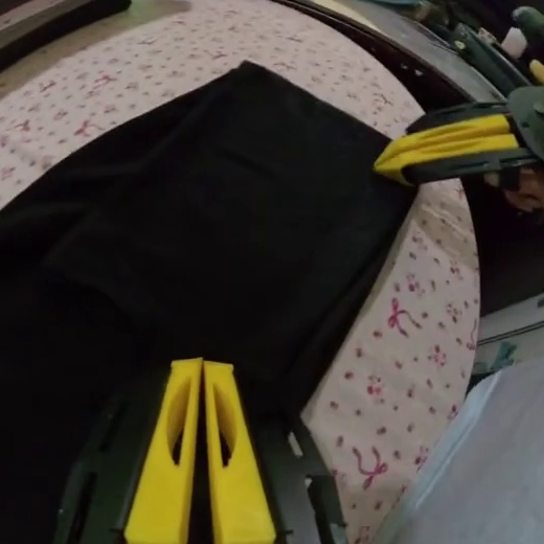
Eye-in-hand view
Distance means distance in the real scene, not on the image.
<question>How distant is pixel 266,220 from pixel 443,342?</question>
<answer>196 millimeters</answer>
<question>what is distance of pixel 312,110 to the camera</question>
<answer>339 millimeters</answer>
<question>dist pixel 251,205 to pixel 312,110?</question>
<answer>177 millimeters</answer>
<question>what depth is pixel 266,220 at</question>
<answer>247 millimeters</answer>
<question>Depth difference? pixel 443,342 vs. pixel 432,444.</question>
<answer>44 millimeters</answer>
<question>Can you tell if pixel 302,112 is closer to the camera than pixel 293,382?</question>
<answer>no</answer>
